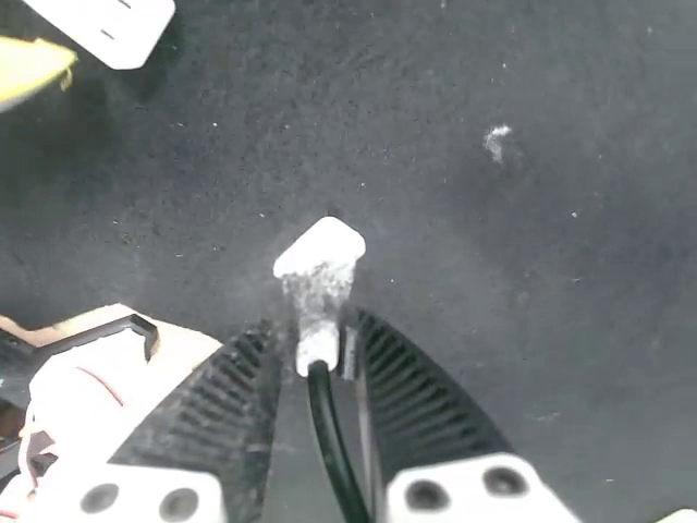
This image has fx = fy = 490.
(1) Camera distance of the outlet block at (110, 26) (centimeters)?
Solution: 17.8 cm
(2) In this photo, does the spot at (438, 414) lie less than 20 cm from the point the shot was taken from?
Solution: yes
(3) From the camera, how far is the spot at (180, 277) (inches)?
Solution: 9.0 in
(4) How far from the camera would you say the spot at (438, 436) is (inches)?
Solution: 3.5 in
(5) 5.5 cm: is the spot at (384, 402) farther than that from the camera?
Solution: yes
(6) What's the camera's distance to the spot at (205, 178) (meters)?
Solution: 0.208 m
